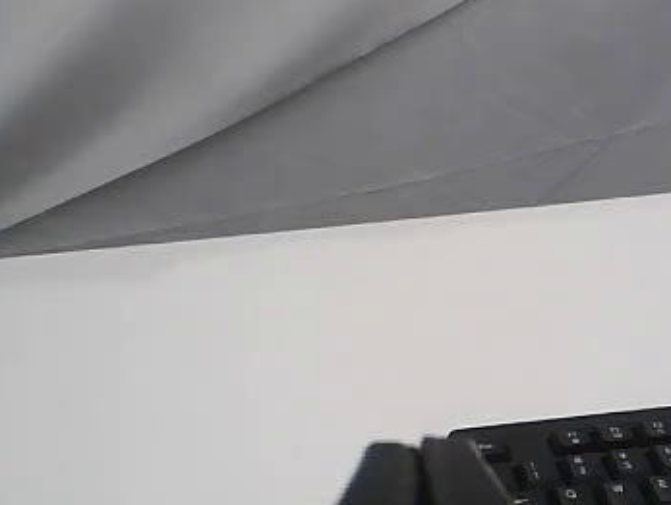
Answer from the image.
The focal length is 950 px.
Depth reading at pixel (155, 349)?
(a) 27.9 cm (b) 102.7 cm (c) 53.5 cm
Answer: (c)
Which is nearer to the camera, would you say: pixel (407, 492) or pixel (341, 101)?
(a) pixel (407, 492) (b) pixel (341, 101)
Answer: (a)
Report the depth value at pixel (20, 413).
(a) 49.7 cm (b) 179.7 cm (c) 94.5 cm
Answer: (a)
For this photo, is pixel (240, 262) or pixel (424, 130) closer to the camera?
(a) pixel (240, 262) (b) pixel (424, 130)
Answer: (a)
